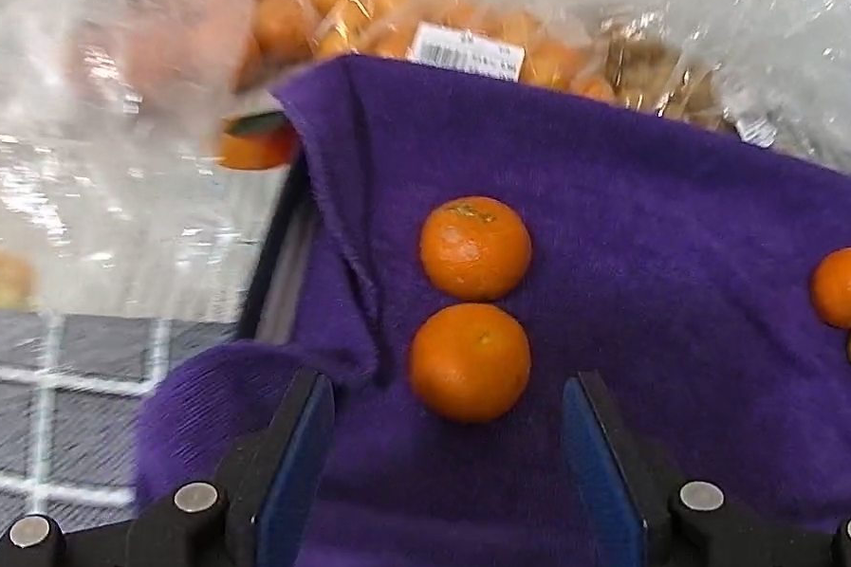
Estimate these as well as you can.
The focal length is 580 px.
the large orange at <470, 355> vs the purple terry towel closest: the large orange
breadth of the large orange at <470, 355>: 0.039 metres
